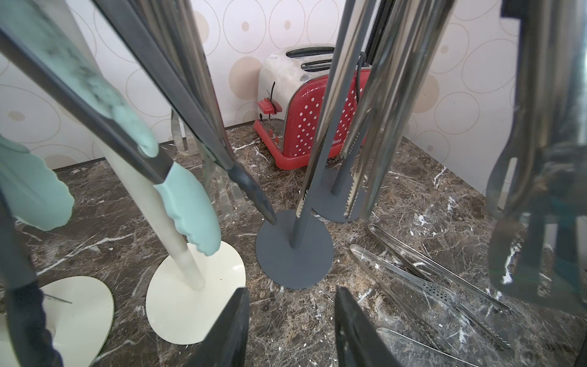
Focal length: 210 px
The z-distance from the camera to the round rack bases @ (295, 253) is 357 mm.
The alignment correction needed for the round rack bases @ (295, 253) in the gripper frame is 8 mm to the right and 176 mm down.
